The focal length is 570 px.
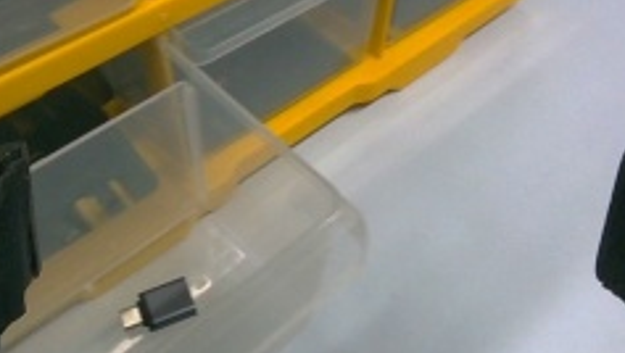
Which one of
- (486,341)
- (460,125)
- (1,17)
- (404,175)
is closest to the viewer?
(1,17)

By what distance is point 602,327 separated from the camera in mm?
247

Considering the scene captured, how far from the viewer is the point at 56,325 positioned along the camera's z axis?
22.9cm

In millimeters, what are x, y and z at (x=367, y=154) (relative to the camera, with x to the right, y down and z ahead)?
(27, -12, 293)

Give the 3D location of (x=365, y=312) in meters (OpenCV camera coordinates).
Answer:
(0.021, 0.056, 0.243)

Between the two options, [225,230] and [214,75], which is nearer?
[214,75]

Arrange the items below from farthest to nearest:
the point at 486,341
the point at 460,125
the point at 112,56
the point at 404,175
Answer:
the point at 460,125 → the point at 404,175 → the point at 486,341 → the point at 112,56

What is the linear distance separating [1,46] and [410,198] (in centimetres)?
19.2

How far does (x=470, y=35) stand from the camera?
35.3 cm

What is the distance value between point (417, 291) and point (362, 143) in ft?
0.272

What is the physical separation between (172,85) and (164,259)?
9.7 cm

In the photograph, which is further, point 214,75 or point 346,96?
point 346,96

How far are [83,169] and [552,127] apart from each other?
242mm

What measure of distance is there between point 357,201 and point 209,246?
2.87 inches

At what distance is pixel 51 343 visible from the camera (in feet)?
0.735

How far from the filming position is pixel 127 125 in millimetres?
174

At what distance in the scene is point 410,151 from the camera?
296mm

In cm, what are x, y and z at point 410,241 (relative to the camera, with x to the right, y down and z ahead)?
(4.3, 2.9, 26.5)

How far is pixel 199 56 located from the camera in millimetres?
192

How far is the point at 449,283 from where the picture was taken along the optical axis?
0.834 ft

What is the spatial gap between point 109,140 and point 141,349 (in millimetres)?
96

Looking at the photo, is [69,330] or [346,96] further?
[346,96]

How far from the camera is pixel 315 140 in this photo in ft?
0.973
